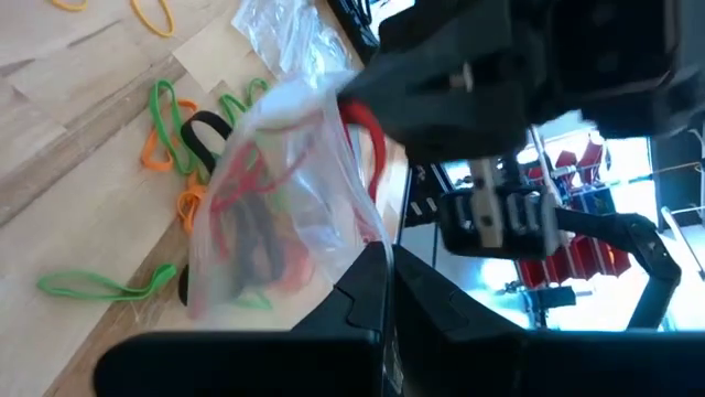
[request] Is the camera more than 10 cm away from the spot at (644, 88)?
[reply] Yes.
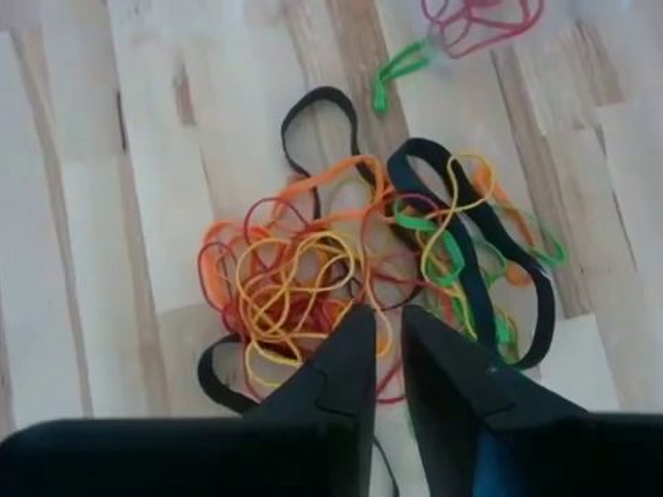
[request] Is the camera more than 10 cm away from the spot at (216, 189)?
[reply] Yes.
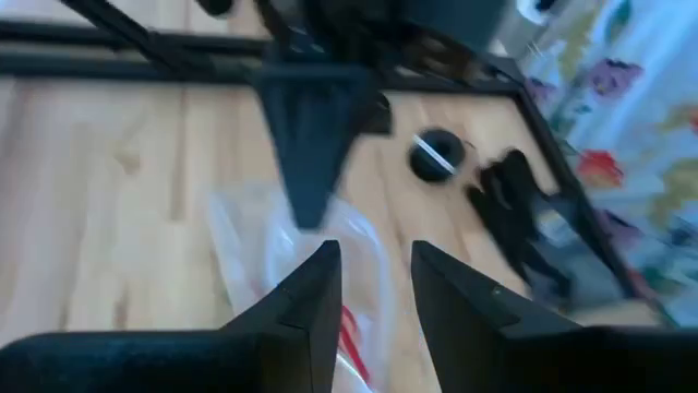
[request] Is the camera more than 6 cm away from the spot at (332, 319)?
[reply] Yes.
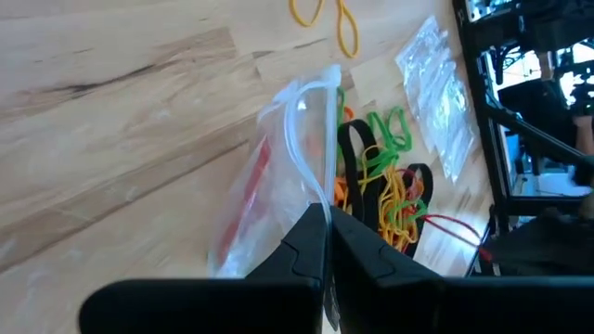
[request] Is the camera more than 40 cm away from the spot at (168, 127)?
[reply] No.
